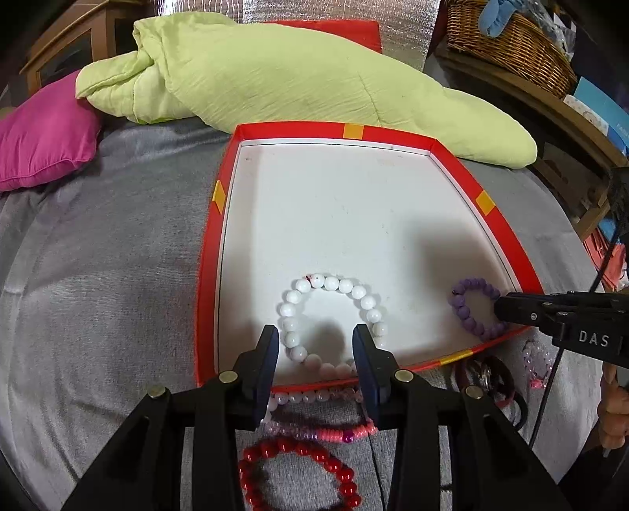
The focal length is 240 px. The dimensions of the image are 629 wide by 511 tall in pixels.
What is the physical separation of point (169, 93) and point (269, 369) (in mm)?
338

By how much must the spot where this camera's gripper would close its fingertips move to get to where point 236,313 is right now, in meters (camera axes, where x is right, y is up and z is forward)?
(-0.049, 0.007, 0.015)

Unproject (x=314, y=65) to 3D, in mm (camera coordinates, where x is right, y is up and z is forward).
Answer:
(1, 255, 221)

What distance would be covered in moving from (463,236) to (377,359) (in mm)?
175

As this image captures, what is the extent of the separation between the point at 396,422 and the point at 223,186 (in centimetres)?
19.8

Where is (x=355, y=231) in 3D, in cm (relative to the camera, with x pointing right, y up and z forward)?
(3.3, 3.1, 18.8)

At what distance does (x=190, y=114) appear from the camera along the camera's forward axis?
0.25m

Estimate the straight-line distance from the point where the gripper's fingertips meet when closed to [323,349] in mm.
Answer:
14

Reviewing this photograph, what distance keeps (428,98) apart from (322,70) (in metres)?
0.17

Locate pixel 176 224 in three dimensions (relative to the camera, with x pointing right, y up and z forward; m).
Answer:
(-0.122, 0.040, 0.187)

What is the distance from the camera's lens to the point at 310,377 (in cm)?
12.6

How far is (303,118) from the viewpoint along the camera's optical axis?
27.0cm

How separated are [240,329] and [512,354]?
0.20 metres

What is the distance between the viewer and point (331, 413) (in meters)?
0.12

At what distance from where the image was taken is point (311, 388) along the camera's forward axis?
0.12 meters

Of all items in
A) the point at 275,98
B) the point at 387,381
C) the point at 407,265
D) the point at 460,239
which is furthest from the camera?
the point at 275,98

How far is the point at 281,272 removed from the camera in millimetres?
164

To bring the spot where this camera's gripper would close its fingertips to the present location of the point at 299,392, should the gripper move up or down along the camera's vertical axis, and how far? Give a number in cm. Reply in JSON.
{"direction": "down", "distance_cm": 3.2}

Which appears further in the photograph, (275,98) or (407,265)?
(275,98)

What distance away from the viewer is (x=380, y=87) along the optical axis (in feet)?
0.83

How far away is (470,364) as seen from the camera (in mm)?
129

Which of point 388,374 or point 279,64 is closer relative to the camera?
point 388,374

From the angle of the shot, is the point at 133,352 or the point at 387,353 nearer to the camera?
the point at 387,353

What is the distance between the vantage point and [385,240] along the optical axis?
18.5 cm

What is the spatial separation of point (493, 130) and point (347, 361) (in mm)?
455

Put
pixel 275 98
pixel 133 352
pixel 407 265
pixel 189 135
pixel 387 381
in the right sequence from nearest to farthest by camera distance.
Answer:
pixel 387 381, pixel 133 352, pixel 407 265, pixel 275 98, pixel 189 135

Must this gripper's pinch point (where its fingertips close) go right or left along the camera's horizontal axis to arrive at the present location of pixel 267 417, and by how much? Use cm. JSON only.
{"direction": "left", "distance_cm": 2.5}
